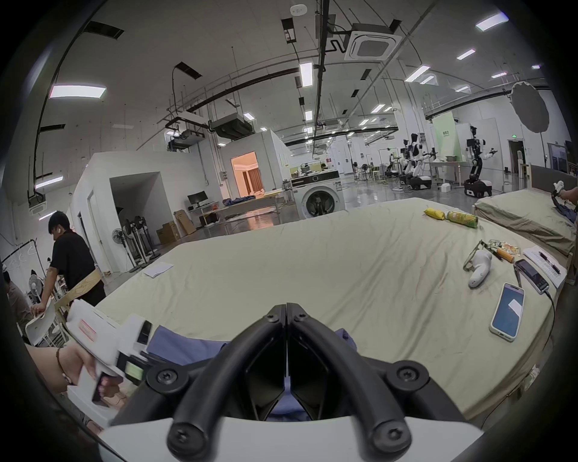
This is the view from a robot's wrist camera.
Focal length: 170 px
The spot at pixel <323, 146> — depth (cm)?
721.7cm
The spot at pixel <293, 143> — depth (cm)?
752.0cm
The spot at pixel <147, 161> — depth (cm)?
378.2cm
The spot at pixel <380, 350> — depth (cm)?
22.2cm
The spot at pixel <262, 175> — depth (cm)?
676.8cm
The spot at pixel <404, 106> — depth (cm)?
444.6cm
